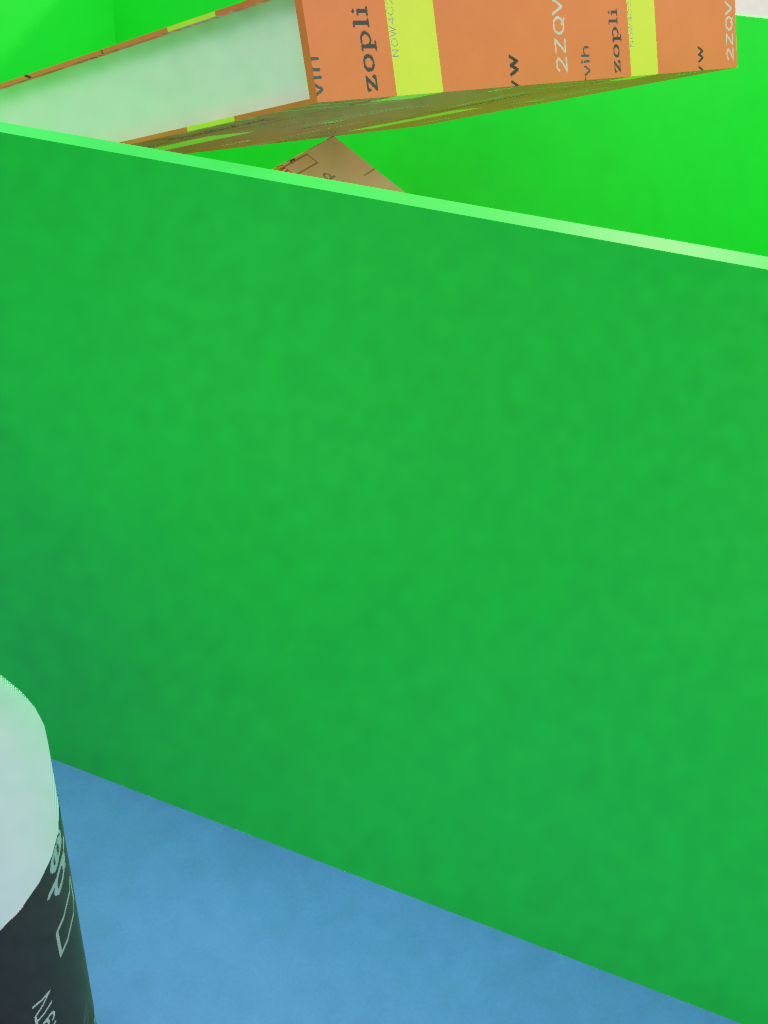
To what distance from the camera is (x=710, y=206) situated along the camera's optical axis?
0.428m

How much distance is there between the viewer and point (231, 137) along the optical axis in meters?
0.287

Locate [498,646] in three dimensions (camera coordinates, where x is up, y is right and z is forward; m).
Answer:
(-0.027, 0.023, 0.204)

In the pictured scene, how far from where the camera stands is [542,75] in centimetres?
26.0

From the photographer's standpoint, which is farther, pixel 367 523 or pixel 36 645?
pixel 36 645

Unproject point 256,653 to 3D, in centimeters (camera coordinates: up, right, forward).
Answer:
(-3.2, -2.9, 23.2)

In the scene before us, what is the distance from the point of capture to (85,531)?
23.4 centimetres

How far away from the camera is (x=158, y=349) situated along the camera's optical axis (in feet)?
0.655

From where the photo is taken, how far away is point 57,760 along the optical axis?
0.285 m

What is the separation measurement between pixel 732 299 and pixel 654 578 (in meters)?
0.053

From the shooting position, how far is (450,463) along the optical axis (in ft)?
0.614

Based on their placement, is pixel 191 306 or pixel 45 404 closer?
pixel 191 306

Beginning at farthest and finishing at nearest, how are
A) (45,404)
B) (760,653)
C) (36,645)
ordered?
1. (36,645)
2. (45,404)
3. (760,653)

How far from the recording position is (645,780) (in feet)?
0.680

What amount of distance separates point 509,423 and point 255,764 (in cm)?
12.0

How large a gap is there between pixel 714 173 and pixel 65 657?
322 mm

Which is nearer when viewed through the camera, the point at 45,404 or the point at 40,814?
the point at 40,814

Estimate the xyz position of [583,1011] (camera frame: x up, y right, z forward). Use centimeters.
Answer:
(-11.3, 4.5, 23.3)

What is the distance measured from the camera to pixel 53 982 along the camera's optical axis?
0.168 metres

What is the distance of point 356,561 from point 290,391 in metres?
0.038

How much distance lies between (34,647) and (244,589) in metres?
0.073

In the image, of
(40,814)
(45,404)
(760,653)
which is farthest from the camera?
(45,404)

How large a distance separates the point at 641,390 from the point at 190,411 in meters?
0.089
